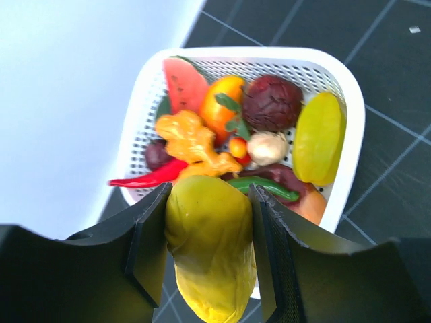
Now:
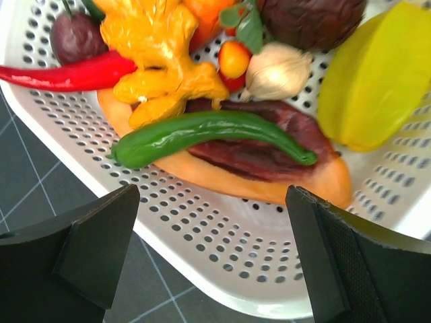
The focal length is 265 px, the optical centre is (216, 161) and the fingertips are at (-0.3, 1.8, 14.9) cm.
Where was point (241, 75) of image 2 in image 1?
[245, 154]
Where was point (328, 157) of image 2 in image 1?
[306, 193]
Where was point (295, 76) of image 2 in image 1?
[274, 147]
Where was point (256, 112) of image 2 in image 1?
[260, 174]
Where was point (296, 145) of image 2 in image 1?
[284, 189]
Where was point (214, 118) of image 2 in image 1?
[237, 183]
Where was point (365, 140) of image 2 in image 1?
[315, 177]
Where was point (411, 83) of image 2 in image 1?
[328, 138]
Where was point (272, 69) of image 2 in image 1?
[258, 147]
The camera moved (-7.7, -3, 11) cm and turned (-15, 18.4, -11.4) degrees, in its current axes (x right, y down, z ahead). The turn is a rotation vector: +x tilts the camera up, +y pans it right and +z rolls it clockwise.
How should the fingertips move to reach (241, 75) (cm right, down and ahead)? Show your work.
In image 1: (245, 154)
Lens distortion: small
Without the rotation = (245, 154) rotated by (15, -18.4, 11.4) degrees = (167, 79)
Disparity in x = 167 - 241 = -74 px
Pixels from centre = 167 - 216 = -49 px
Depth = (focal length × move right - pixels from centre × move ahead) / disparity = (265 × (-7.7) - (-49) × 11) / (-74) = (-2040.5 - (-539)) / (-74) = -1501.5 / (-74) = 20.3 cm
Right of the camera = (x - centre x) × depth / focal length = (241 - 216) × 20.3 / 265 = 1.9 cm
Down from the camera = (y - centre y) × depth / focal length = (75 - 161) × 20.3 / 265 = -6.6 cm
From the fingertips = (right, down, depth) - fingertips = (1.9, -6.6, 20.3) - (-0.3, 1.8, 14.9) = (2.2, -8.4, 5.4) cm
Would closing now pinch that exact spot? no
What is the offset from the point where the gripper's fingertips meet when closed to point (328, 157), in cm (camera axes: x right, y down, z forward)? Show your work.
In image 1: (306, 193)
Lens distortion: small
Without the rotation = (306, 193) rotated by (15, -18.4, 11.4) degrees = (217, 131)
Disparity in x = 217 - 328 = -111 px
Pixels from centre = 217 - 216 = 1 px
Depth = (focal length × move right - pixels from centre × move ahead) / disparity = (265 × (-7.7) - 1 × 11) / (-111) = (-2040.5 - 11) / (-111) = -2051.5 / (-111) = 18.5 cm
Right of the camera = (x - centre x) × depth / focal length = (328 - 216) × 18.5 / 265 = 7.8 cm
Down from the camera = (y - centre y) × depth / focal length = (157 - 161) × 18.5 / 265 = -0.3 cm
From the fingertips = (right, down, depth) - fingertips = (7.8, -0.3, 18.5) - (-0.3, 1.8, 14.9) = (8.1, -2.1, 3.6) cm
Would closing now pinch that exact spot? no
